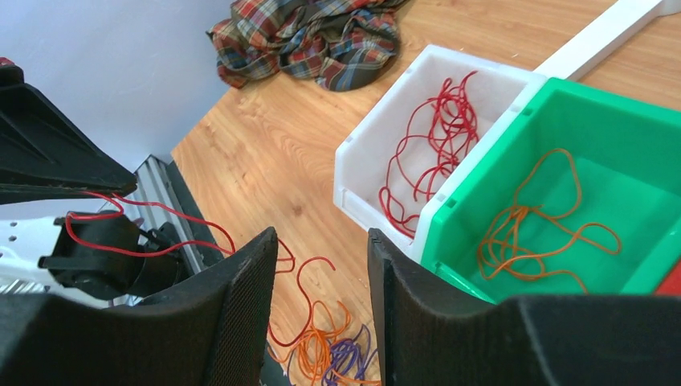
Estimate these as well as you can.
> Figure out the distance from the fingertips to the white bin seen at (502,88).
0.227 metres
